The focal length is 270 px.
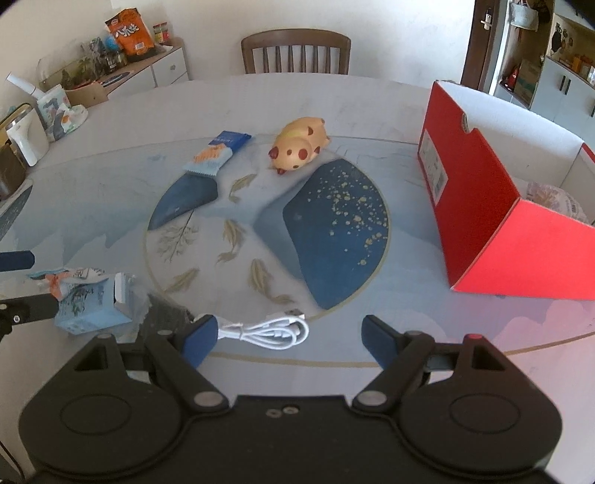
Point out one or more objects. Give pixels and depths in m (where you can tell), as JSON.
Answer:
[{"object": "round table", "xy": [111, 194], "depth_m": 0.309}, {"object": "orange snack bag", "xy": [130, 31]}, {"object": "spotted toy pig", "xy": [297, 148], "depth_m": 0.274}, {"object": "red box", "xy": [479, 208], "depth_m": 0.167}, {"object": "blue snack pack", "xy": [218, 152], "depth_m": 0.313}, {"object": "wooden chair", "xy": [295, 38], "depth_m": 0.897}]

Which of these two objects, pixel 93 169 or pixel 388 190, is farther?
pixel 93 169

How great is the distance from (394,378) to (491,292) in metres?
0.201

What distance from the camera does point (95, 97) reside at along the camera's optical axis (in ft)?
1.887

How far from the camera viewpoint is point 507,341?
6.90 inches

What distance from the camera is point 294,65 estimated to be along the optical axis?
40.44 inches

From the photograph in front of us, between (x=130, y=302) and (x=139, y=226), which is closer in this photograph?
(x=130, y=302)

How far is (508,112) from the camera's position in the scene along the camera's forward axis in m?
0.234

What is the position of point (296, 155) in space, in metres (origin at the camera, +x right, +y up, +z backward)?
(0.005, 0.103, -0.275)

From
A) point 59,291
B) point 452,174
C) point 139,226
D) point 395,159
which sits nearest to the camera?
point 59,291

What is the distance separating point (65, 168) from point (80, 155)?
0.041m

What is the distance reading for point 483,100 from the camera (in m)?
0.236

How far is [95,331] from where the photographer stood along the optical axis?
0.631 ft

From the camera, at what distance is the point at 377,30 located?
2.778ft

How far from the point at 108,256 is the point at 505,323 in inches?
15.40

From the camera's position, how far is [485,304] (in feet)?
0.650

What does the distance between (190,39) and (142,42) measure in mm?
257

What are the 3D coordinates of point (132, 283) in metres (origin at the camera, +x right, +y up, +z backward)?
(-0.147, -0.027, -0.225)
